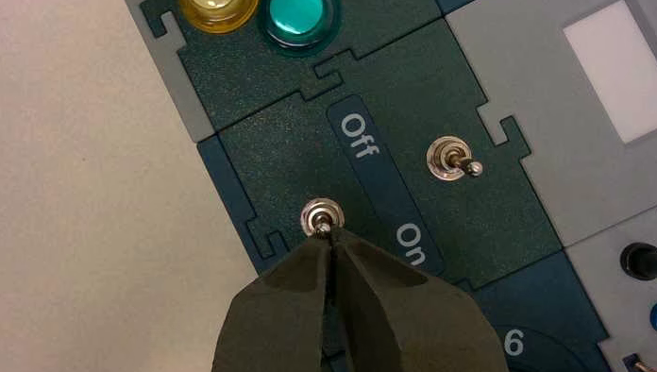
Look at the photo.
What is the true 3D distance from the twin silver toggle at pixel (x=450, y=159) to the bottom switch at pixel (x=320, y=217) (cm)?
5.3
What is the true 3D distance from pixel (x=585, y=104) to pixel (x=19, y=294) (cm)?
24.2
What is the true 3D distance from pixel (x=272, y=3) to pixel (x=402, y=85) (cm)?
5.8
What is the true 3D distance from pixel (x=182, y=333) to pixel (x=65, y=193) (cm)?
7.7
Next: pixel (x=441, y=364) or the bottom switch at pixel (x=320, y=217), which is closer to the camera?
pixel (x=441, y=364)
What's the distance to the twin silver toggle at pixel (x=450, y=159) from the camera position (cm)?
15.1
